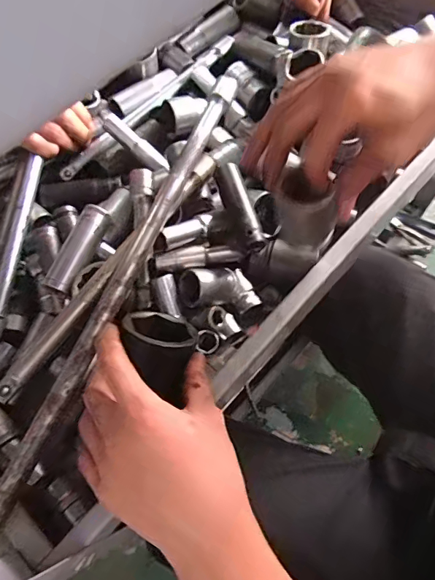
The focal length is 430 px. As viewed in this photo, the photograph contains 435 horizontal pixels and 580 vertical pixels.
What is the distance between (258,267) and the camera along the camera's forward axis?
0.374 metres

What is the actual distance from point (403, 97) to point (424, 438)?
0.307 m

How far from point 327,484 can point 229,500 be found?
8.39 inches

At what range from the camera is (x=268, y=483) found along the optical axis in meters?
0.407

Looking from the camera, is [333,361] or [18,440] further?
[333,361]

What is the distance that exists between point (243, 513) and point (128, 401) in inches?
3.40

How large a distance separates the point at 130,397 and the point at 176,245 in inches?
5.97

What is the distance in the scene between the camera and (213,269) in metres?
0.362

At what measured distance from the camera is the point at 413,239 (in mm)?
707

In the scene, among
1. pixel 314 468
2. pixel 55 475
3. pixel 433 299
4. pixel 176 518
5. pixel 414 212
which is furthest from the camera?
pixel 414 212

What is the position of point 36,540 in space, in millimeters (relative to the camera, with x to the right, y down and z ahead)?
(-114, 156, 268)

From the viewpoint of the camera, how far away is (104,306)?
0.993 feet

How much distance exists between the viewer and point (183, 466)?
9.04 inches

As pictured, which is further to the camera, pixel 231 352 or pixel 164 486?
pixel 231 352

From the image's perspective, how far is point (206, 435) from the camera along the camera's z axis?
247mm

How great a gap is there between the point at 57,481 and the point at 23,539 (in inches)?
2.01

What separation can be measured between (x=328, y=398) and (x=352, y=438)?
75 millimetres

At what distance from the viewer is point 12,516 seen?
269mm

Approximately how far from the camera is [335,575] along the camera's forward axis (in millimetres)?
355

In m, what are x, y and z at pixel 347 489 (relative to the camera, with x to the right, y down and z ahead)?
(0.121, 0.187, 0.402)

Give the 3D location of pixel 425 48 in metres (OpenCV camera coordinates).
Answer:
(0.121, -0.140, 0.249)

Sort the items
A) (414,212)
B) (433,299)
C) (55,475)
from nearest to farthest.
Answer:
(55,475) → (433,299) → (414,212)

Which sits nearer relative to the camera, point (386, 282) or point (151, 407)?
point (151, 407)
